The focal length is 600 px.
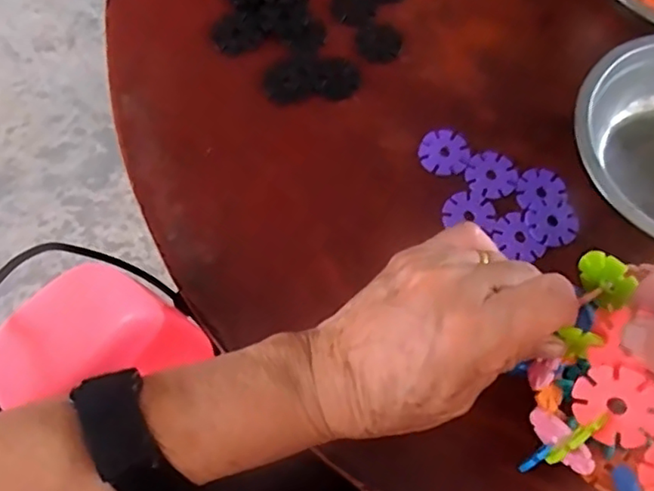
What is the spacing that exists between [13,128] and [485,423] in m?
0.905

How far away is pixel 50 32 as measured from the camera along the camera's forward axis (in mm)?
997

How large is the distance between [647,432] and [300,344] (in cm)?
14.1

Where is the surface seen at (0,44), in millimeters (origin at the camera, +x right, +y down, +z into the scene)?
(-542, -334, 1000)

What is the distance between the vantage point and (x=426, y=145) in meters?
0.379

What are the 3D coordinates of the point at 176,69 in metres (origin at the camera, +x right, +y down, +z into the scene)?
(-0.097, -0.113, 0.389)

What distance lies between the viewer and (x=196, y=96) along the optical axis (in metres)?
0.384

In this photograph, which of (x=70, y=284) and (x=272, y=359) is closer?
(x=272, y=359)

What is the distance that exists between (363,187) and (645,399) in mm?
194

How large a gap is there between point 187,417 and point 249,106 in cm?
21.2

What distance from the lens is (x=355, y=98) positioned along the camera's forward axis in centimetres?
39.0

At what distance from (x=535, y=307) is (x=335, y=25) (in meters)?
0.260

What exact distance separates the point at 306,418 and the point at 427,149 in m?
0.197

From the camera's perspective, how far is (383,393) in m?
0.241

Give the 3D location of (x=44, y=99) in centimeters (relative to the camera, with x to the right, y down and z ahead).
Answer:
(-45.8, -23.7, 97.9)

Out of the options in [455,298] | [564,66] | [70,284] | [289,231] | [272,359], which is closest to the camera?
[455,298]

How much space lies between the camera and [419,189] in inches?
14.53

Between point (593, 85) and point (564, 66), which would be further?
point (564, 66)

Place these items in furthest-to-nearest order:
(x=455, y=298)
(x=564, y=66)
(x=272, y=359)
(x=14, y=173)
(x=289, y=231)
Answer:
(x=14, y=173) → (x=564, y=66) → (x=289, y=231) → (x=272, y=359) → (x=455, y=298)

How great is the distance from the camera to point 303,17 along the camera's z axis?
403 millimetres

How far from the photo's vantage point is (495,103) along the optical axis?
392mm

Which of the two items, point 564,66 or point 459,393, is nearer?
point 459,393

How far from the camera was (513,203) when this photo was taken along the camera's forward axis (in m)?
0.368
